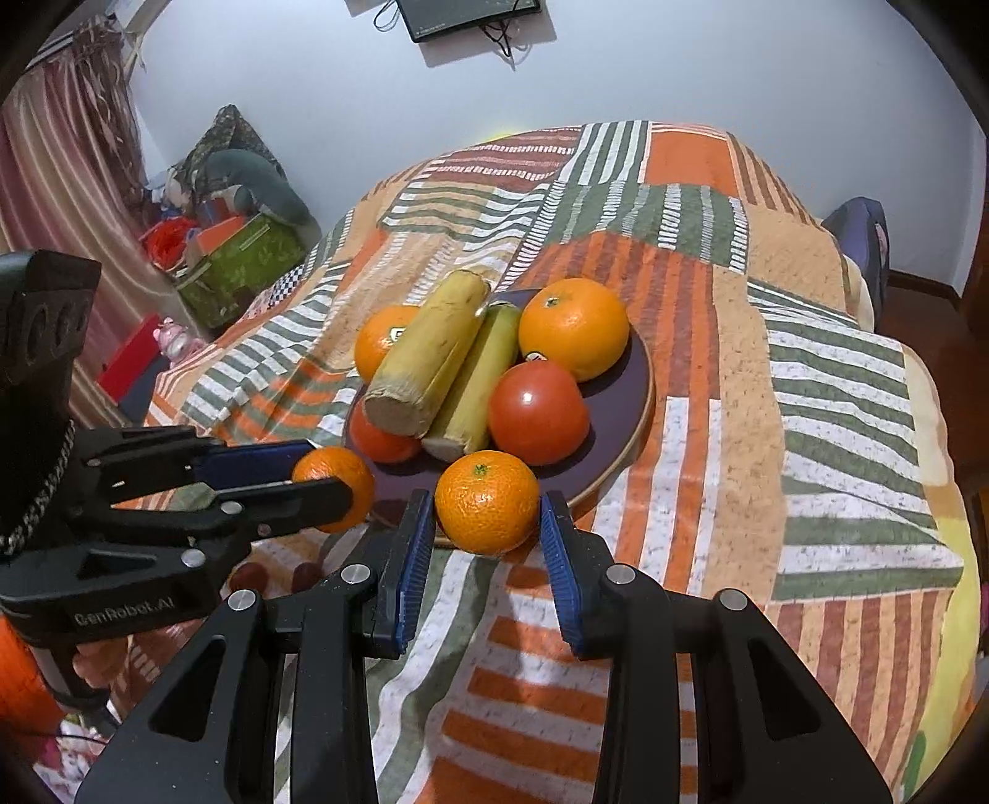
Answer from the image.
Q1. What's the tomato at (538, 410)'s width?
A1. 4.7 cm

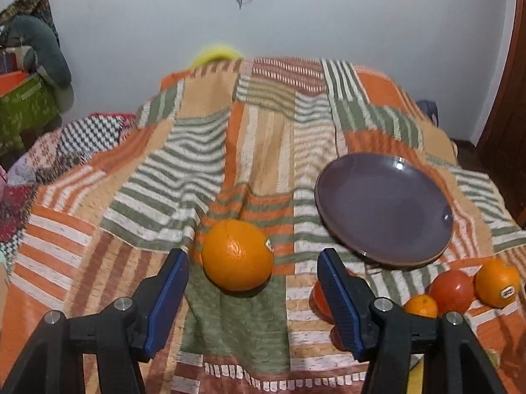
Q2. What's the large orange at (237, 255)'s width?
A2. 6.2 cm

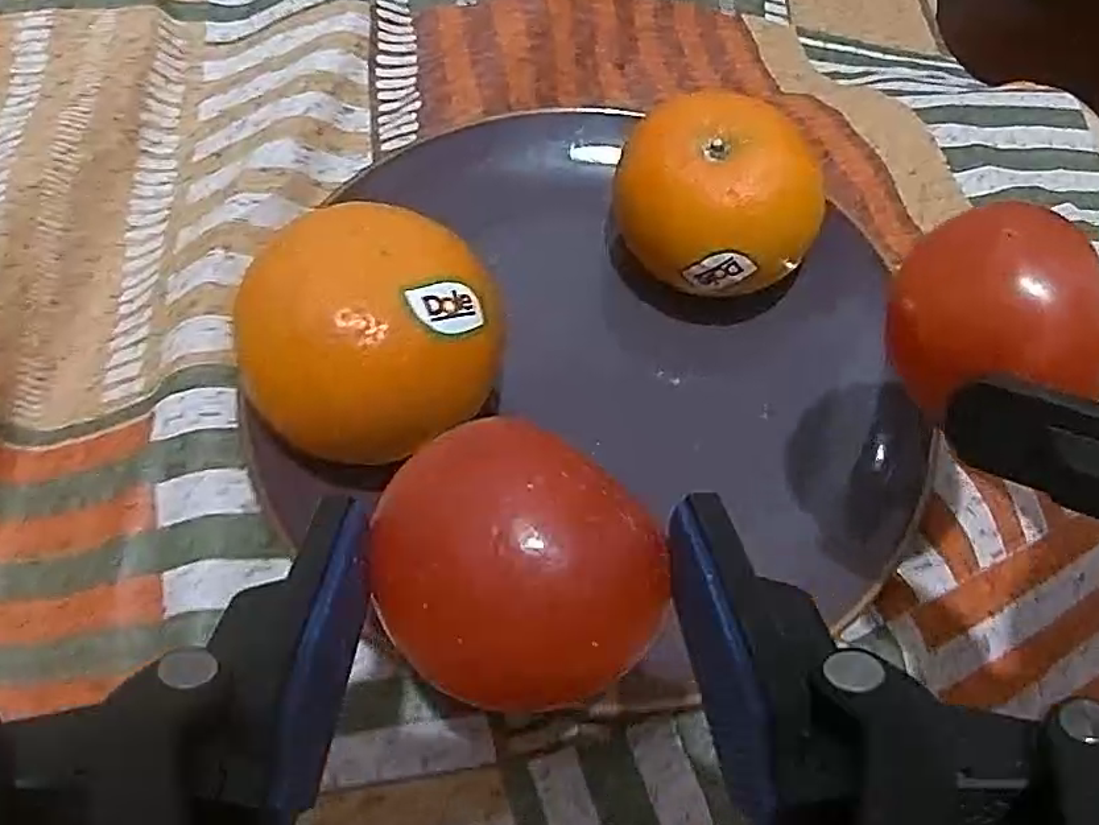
Q3. What's the stickered orange at (368, 330)'s width?
A3. 6.4 cm

